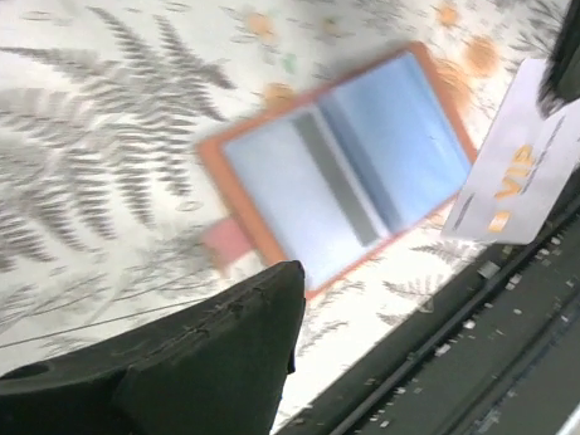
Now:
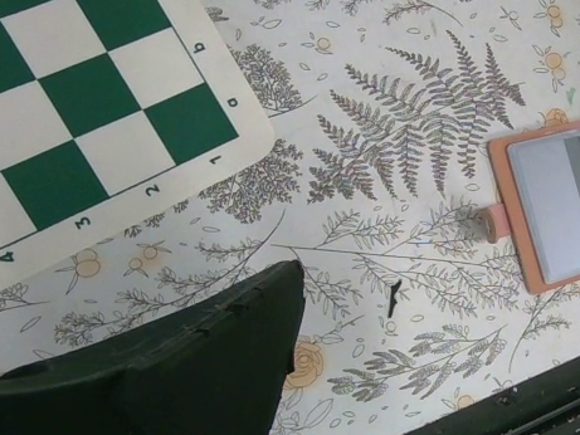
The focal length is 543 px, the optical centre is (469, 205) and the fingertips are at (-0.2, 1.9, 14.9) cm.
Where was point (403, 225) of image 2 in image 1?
[105, 280]
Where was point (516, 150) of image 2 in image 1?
[233, 148]
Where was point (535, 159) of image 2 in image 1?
[261, 153]
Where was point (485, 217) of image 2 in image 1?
[211, 239]
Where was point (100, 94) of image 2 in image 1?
out of view
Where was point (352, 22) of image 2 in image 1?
out of view
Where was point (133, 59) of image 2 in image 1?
out of view
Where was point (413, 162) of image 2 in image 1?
[94, 197]
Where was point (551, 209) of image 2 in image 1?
[295, 206]
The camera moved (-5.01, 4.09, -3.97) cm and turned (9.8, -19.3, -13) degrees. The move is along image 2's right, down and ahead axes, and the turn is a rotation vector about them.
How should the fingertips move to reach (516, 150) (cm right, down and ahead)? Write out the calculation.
Same point in image 1: (233, 148)
Lens distortion: small
Corrected for the turn = (233, 148) rotated by (-9.8, 19.3, 13) degrees = (436, 215)
Parallax in x = 436 - 516 = -80 px
Pixels from centre = 436 - 469 = -33 px
Depth = (focal length × move right - pixels from centre × move ahead) / parallax = (543 × (-5.01) - (-33) × (-3.97)) / (-80) = (-2720.43 - 131.01) / (-80) = -2851.44 / (-80) = 35.6 cm
Right of the camera = (x - centre x) × depth / focal length = (516 - 469) × 35.6 / 543 = 3.1 cm
Down from the camera = (y - centre y) × depth / focal length = (150 - 205) × 35.6 / 543 = -3.6 cm
From the fingertips = (right, down, depth) - fingertips = (3.1, -3.6, 35.6) - (-0.2, 1.9, 14.9) = (3.3, -5.5, 20.7) cm
Between the fingers? no
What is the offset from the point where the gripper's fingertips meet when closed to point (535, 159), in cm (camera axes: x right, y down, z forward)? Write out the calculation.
Same point in image 1: (261, 153)
Lens distortion: small
Corrected for the turn = (261, 153) rotated by (-9.8, 19.3, 13) degrees = (458, 224)
Parallax in x = 458 - 535 = -77 px
Pixels from centre = 458 - 469 = -11 px
Depth = (focal length × move right - pixels from centre × move ahead) / parallax = (543 × (-5.01) - (-11) × (-3.97)) / (-77) = (-2720.43 - 43.67) / (-77) = -2764.1 / (-77) = 35.9 cm
Right of the camera = (x - centre x) × depth / focal length = (535 - 469) × 35.9 / 543 = 4.4 cm
Down from the camera = (y - centre y) × depth / focal length = (159 - 205) × 35.9 / 543 = -3.0 cm
From the fingertips = (right, down, depth) - fingertips = (4.4, -3.0, 35.9) - (-0.2, 1.9, 14.9) = (4.6, -4.9, 21.0) cm
Between the fingers? no
